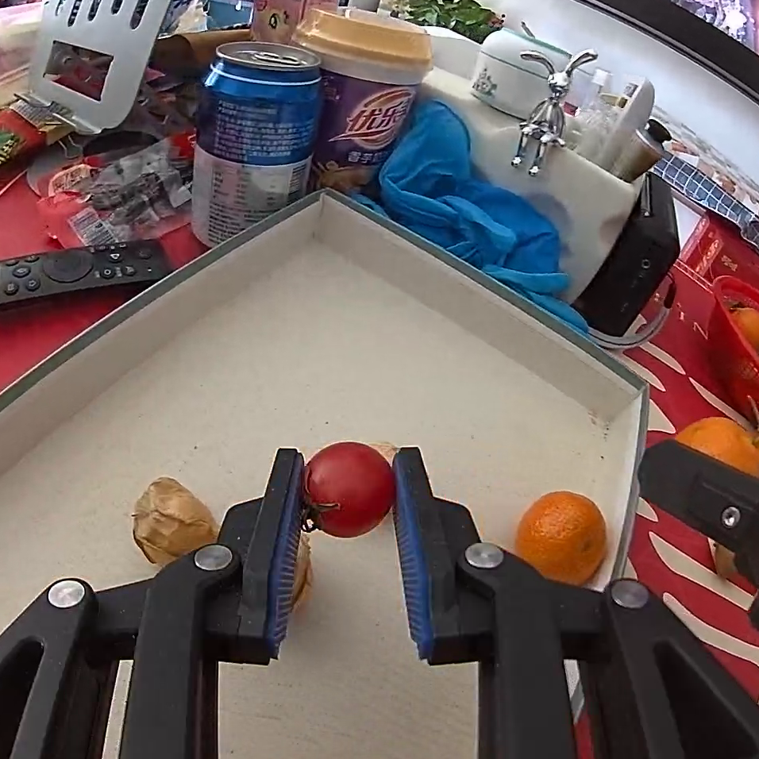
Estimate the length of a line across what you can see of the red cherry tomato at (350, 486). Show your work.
Actual size ≈ 2.3 cm
Endpoints: (350, 441), (350, 537)
Size in the image = 537 − 441 = 96 px
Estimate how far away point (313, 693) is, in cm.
12.2
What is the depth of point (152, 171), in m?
0.270
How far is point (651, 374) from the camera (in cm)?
28.0
